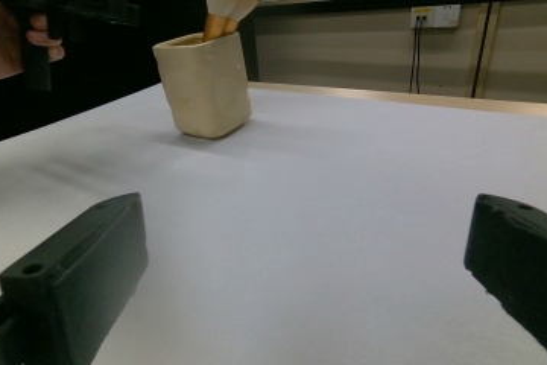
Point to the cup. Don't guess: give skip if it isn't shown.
204,84

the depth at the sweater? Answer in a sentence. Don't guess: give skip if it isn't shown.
skip

